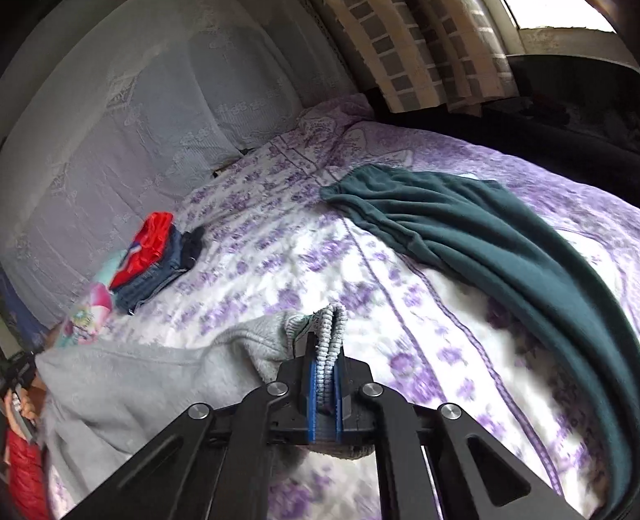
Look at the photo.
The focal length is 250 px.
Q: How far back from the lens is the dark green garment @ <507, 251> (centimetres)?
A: About 15.7 centimetres from the camera.
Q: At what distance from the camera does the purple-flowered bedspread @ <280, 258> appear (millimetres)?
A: 340 millimetres, roughly.
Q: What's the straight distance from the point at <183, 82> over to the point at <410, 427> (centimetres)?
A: roughly 94.8 centimetres
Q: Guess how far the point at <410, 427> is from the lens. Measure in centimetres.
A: 5.7 centimetres.
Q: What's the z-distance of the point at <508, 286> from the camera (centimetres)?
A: Somewhere near 12.9 centimetres.
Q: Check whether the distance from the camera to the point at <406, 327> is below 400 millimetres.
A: yes
